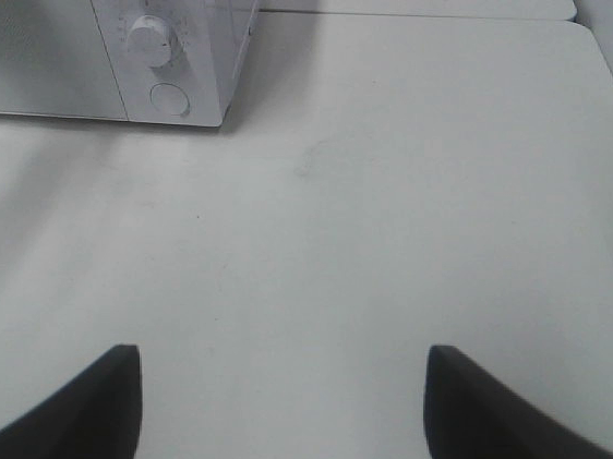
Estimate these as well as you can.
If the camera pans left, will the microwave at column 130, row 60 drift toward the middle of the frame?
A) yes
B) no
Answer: A
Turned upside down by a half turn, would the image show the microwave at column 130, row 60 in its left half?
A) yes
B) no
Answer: B
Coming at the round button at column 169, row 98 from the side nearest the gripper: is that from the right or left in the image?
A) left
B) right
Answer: B
